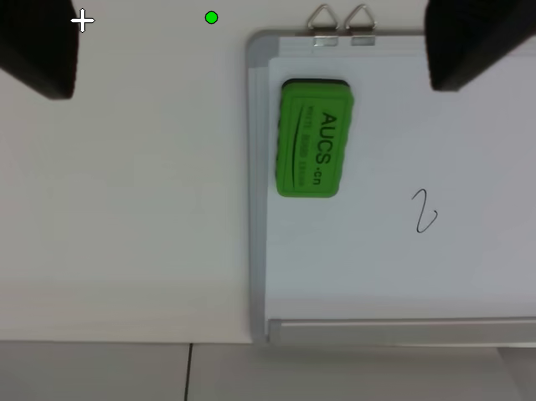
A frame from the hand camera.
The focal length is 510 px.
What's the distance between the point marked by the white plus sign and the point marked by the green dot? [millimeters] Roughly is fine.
Straight line: 99 millimetres.
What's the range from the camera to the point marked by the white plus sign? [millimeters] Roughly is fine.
Roughly 397 millimetres.
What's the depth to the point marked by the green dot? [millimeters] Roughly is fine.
It's about 397 millimetres away.
